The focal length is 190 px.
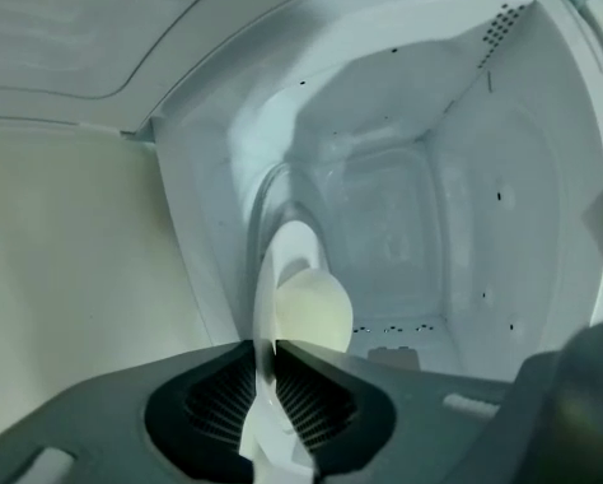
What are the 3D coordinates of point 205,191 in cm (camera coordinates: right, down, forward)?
(-5.0, -2.7, 9.2)

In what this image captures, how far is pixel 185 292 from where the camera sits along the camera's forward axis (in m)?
0.114

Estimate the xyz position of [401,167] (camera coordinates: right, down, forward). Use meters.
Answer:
(0.154, -0.112, 0.274)

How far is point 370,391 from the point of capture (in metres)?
0.055

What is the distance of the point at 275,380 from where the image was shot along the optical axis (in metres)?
0.100

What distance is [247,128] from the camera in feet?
0.378

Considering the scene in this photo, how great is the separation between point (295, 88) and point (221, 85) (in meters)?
0.071

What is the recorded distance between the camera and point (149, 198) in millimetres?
97

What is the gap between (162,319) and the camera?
0.095m

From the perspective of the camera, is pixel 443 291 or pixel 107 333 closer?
pixel 107 333

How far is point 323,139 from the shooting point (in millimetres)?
233

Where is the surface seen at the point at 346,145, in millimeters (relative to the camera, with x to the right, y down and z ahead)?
(67, -135, 259)

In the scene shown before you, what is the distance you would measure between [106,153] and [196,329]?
130 mm

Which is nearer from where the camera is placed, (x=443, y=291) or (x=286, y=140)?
(x=286, y=140)

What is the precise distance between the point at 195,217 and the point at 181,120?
0.053 metres

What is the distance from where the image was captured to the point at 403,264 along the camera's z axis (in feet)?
0.999

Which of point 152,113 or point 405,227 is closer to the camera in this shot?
point 152,113

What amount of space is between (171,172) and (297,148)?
144mm

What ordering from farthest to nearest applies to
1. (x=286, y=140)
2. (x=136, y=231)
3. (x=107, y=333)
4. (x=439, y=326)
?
(x=439, y=326) → (x=286, y=140) → (x=136, y=231) → (x=107, y=333)

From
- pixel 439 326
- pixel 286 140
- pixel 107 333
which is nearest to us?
pixel 107 333

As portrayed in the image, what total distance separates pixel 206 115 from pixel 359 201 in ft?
0.881

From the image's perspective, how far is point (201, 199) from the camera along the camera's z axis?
90mm

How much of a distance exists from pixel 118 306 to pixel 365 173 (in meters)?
0.332
